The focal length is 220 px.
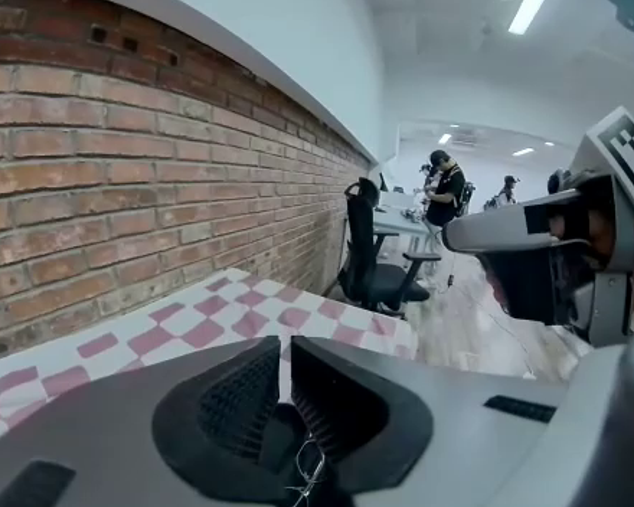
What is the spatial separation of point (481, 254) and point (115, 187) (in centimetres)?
58.1

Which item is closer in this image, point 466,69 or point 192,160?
point 192,160

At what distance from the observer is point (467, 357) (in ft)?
4.507

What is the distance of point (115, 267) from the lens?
0.361m

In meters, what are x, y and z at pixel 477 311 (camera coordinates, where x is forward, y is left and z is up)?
(1.973, -1.618, -0.610)

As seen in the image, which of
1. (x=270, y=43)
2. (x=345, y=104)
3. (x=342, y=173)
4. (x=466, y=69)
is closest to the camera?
(x=270, y=43)

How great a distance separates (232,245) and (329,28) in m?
1.130

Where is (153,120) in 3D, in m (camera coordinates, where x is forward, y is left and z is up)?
(0.352, 0.364, 0.297)

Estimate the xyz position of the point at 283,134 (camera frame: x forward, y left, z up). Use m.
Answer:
(0.852, 0.139, 0.517)

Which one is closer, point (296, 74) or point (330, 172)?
point (296, 74)

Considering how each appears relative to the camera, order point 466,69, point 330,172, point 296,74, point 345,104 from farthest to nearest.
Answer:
1. point 466,69
2. point 330,172
3. point 345,104
4. point 296,74

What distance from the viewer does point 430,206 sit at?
2.230 m

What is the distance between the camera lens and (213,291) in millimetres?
563

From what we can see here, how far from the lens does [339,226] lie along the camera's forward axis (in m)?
1.987

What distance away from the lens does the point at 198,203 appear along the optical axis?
0.542 metres

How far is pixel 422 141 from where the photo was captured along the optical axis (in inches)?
221.46

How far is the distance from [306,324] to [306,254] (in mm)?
897

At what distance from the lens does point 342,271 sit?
5.008ft

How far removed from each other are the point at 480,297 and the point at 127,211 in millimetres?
3047

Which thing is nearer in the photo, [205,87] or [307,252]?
[205,87]

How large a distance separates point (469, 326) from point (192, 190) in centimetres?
224.3

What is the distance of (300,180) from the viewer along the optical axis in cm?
109.5

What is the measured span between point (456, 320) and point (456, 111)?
2570 mm
